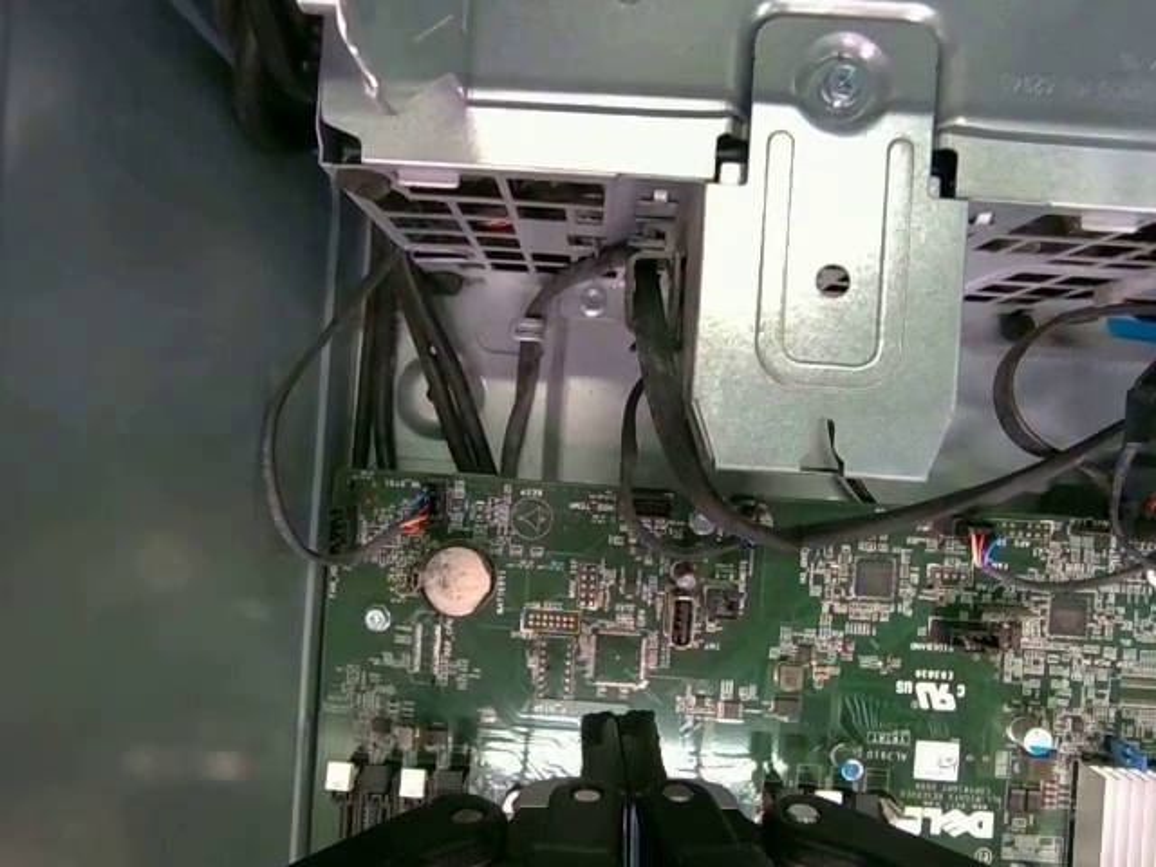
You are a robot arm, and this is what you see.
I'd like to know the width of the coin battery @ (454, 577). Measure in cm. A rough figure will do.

2 cm.

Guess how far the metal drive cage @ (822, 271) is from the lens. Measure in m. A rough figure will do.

0.13 m.

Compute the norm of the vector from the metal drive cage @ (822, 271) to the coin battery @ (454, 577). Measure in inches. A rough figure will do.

5 in.

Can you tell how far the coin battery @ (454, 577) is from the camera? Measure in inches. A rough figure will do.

8 in.

